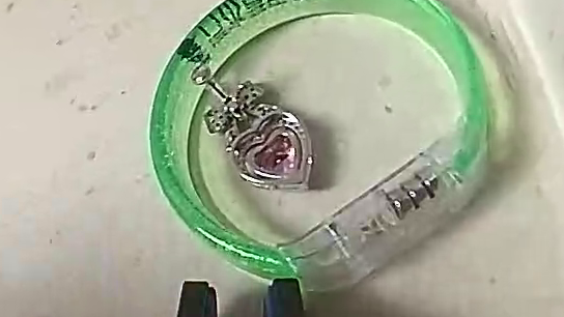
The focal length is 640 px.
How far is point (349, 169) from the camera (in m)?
0.141
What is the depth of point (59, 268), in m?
0.153
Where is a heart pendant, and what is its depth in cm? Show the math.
Pixel: (271, 152)
Endpoints: (228, 148), (310, 148)
Size in the image = 310 - 228 = 82 px
Physical size ≈ 1.9 cm
Distance from the camera = focal length × physical size / size in the image = 640 × 1.9 / 82 = 14.8 cm
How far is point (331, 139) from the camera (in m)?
0.145
